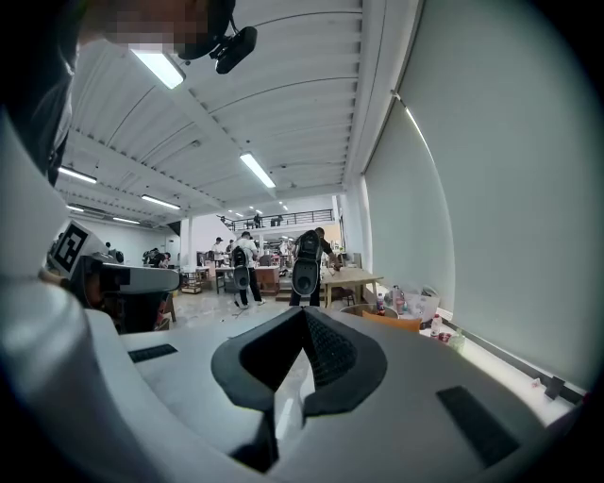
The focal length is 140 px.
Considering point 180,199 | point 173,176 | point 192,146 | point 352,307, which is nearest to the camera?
point 352,307

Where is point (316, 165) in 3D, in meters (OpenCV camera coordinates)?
(0.336, -1.534, 2.851)

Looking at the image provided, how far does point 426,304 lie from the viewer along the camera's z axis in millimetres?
965

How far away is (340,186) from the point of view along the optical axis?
12.266ft

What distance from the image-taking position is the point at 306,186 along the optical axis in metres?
3.858

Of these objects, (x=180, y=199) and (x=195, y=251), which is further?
(x=195, y=251)

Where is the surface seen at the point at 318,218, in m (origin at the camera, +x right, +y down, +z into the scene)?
(0.671, -0.719, 5.379)

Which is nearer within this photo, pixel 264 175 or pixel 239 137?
pixel 239 137

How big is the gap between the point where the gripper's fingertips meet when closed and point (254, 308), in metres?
3.180

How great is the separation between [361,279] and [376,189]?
1.466m

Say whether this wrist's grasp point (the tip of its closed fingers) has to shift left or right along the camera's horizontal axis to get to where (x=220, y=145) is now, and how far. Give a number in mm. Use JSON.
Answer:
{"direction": "left", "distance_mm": 1314}

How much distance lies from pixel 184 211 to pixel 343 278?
586.8 cm

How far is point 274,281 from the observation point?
369.6 centimetres

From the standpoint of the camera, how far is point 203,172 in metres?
2.564

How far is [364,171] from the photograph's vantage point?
98.25 inches

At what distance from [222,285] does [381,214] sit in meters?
4.919

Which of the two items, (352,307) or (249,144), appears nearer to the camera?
(352,307)

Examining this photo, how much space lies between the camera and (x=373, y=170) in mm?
2082

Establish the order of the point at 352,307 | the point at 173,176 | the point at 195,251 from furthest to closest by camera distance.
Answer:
the point at 195,251, the point at 173,176, the point at 352,307

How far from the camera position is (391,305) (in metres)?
1.412

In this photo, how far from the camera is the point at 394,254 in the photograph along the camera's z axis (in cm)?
170.9

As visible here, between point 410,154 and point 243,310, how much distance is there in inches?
143.30

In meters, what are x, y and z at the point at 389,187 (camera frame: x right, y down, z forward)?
(1.159, -0.655, 1.640)

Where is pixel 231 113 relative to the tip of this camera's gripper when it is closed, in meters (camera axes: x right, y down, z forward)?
(-0.888, -1.654, 1.283)

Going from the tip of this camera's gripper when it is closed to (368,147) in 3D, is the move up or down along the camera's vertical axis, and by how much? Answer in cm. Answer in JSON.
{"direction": "up", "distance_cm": 141.7}

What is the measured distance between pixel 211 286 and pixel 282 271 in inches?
99.35

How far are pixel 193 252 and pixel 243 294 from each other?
301.7 centimetres
